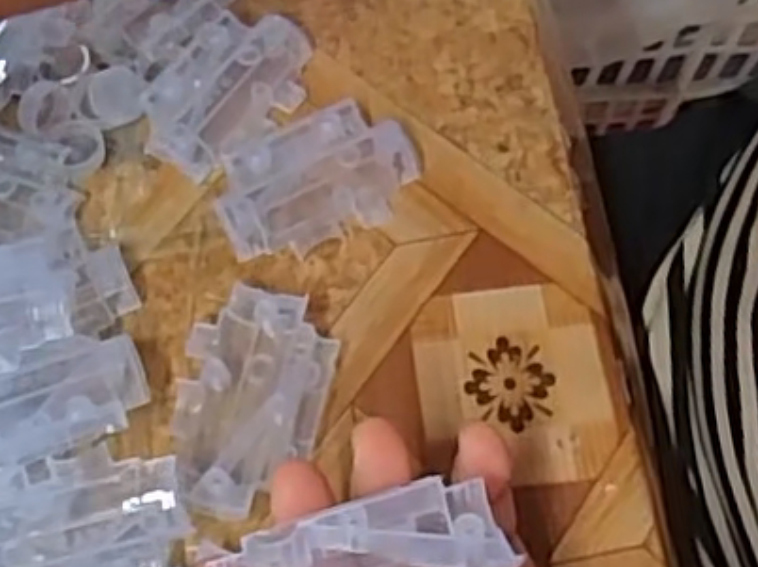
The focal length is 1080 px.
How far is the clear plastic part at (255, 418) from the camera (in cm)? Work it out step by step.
Edges: (276, 292), (219, 523)
Actual size: about 7.2 cm
Apparent size = sqrt((276 - 219)^2 + (523 - 292)^2) = 238 px
Distance from the camera = focal length * actual size / apparent size = 1080 * 7.2 / 238 = 32.7 cm
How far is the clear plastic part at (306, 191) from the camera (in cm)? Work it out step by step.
Edges: (219, 218), (412, 142)
Actual size: about 7.0 cm
Apparent size = sqrt((412 - 219)^2 + (218 - 142)^2) = 207 px
Distance from the camera = focal length * actual size / apparent size = 1080 * 7.0 / 207 = 36.5 cm
